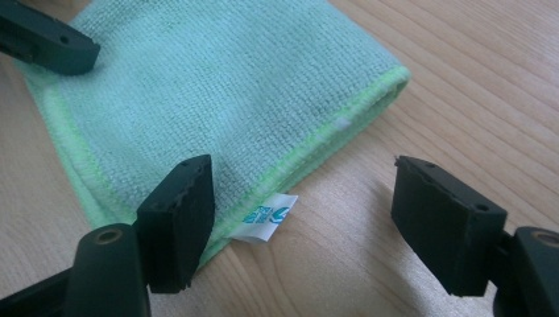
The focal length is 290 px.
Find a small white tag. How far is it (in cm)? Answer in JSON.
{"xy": [263, 221], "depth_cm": 8.6}
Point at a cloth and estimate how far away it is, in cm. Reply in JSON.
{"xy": [249, 82], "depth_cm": 11.2}
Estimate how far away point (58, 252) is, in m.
0.109
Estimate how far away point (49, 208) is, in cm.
11.6
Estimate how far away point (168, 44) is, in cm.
11.0
